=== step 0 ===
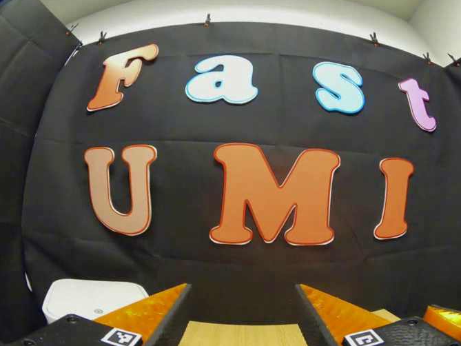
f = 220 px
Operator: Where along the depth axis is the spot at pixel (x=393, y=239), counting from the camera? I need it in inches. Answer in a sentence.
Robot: The depth of the spot at pixel (x=393, y=239) is 23.4 in.
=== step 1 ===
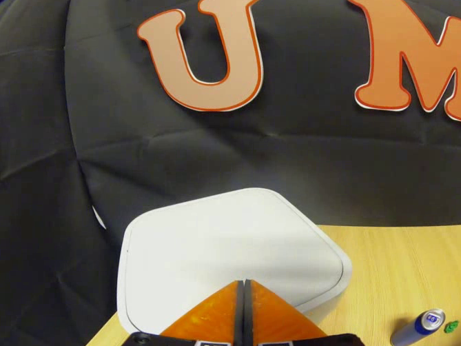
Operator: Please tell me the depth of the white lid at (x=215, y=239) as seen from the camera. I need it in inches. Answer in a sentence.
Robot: By my estimate, the white lid at (x=215, y=239) is 9.1 in from the camera.
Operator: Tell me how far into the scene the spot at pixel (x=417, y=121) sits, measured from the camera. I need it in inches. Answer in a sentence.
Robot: Measured from the camera, the spot at pixel (x=417, y=121) is 13.5 in away.
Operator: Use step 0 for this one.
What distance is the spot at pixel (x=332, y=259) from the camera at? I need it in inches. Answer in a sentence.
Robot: The spot at pixel (x=332, y=259) is at a depth of 23.9 in.
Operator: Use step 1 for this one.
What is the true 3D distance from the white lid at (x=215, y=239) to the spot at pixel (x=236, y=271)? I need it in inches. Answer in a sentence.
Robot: The actual distance between the white lid at (x=215, y=239) and the spot at pixel (x=236, y=271) is close to 2.2 in.
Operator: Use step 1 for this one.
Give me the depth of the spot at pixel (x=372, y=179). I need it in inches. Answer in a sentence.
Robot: The range from the camera to the spot at pixel (x=372, y=179) is 18.5 in.
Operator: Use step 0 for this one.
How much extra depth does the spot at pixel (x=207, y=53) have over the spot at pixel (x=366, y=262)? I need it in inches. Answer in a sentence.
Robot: The range offset of the spot at pixel (x=207, y=53) beyond the spot at pixel (x=366, y=262) is 7.2 in.
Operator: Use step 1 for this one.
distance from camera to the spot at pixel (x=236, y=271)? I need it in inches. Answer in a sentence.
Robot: The camera's distance to the spot at pixel (x=236, y=271) comes out to 7.3 in.
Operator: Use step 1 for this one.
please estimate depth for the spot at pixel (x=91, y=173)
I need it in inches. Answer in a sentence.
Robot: The estimated depth of the spot at pixel (x=91, y=173) from the camera is 25.7 in.
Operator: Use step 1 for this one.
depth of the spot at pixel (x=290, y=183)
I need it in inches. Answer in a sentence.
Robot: The camera is separated from the spot at pixel (x=290, y=183) by 22.0 in.
